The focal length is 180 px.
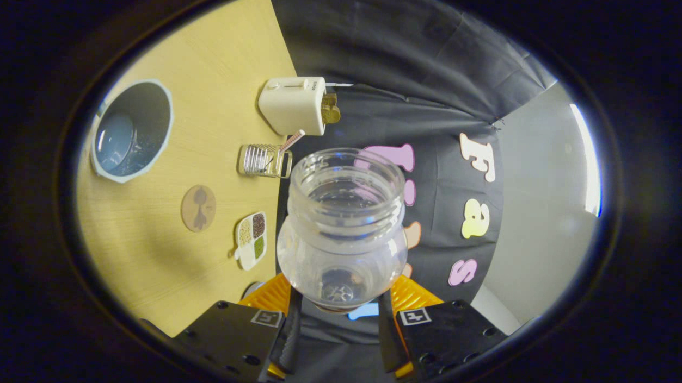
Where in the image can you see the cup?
(130, 132)

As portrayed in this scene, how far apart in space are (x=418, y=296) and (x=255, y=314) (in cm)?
9.1

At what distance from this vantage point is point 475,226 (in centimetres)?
78.1

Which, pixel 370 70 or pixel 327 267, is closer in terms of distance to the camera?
pixel 327 267

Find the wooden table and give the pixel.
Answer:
(153, 268)

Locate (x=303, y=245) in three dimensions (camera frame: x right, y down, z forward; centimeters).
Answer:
(-1.8, 2.9, 8.0)

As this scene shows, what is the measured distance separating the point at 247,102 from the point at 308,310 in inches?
36.78

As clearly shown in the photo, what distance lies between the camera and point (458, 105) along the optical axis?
820mm

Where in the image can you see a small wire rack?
(264, 160)

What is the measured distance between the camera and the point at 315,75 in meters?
0.793

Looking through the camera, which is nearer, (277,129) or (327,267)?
(327,267)

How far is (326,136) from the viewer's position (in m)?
0.820

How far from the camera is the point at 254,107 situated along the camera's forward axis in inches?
14.49

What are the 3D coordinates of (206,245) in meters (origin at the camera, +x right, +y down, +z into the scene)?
(-0.237, 0.106, 0.233)

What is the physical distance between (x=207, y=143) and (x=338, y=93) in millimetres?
854

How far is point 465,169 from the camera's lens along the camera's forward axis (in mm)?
821

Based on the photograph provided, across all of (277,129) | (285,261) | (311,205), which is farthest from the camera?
(277,129)

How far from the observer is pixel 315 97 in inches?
14.28

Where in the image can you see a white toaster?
[294, 104]

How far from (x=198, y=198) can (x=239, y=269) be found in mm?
221

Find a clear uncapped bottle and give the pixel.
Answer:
(343, 228)

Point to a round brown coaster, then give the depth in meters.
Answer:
(198, 207), 0.224 meters

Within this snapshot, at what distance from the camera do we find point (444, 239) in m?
0.761
